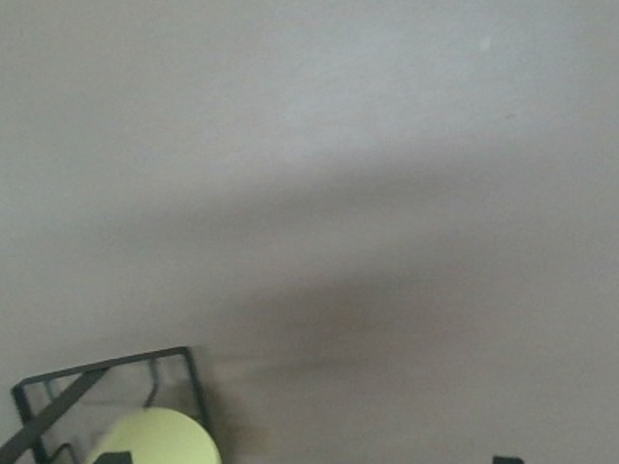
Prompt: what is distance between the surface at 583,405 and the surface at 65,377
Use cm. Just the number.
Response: 38.2

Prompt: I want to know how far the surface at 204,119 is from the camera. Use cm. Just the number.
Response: 41.8

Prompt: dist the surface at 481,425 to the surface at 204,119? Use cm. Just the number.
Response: 29.6

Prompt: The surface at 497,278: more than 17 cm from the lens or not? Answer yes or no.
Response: Yes.

